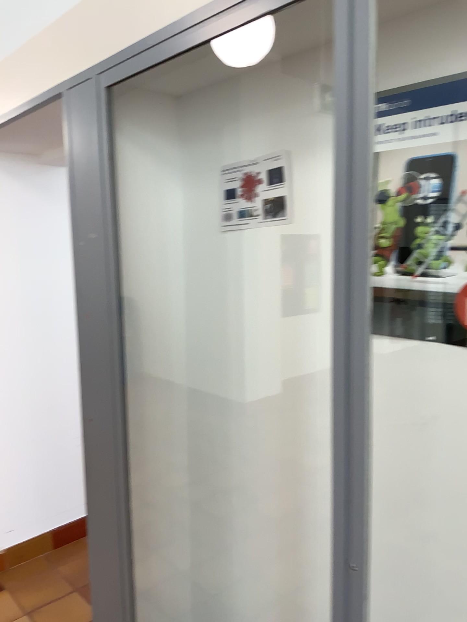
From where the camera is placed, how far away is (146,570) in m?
1.76

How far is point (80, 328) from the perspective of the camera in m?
1.66

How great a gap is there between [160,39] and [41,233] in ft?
5.56

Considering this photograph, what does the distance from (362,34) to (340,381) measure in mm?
594

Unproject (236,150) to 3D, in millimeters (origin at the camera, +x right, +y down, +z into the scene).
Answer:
(11, -495, 1666)

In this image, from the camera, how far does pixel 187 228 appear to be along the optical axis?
1.86 metres

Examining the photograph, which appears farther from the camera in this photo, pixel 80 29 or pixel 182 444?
pixel 182 444

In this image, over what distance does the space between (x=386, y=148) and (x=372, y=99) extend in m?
0.32

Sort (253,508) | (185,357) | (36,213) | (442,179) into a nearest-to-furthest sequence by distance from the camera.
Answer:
(442,179), (253,508), (185,357), (36,213)

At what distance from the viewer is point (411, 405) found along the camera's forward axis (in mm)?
1283

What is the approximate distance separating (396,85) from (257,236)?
0.59 m

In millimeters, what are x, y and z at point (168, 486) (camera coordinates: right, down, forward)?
(-237, 666, 1895)

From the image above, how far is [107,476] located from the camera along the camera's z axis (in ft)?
5.58

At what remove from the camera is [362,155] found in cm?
88

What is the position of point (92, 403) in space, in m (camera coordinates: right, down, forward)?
(-0.46, 0.33, 1.70)

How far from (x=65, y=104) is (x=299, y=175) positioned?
32.3 inches

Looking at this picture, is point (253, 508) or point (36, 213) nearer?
point (253, 508)

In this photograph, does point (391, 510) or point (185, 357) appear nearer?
point (391, 510)

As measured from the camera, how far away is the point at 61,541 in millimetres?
2904

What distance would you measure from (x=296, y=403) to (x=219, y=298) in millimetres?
459

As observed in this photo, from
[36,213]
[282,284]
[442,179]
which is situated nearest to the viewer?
[442,179]

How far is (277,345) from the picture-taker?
161 centimetres

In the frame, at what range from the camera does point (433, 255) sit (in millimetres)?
1215
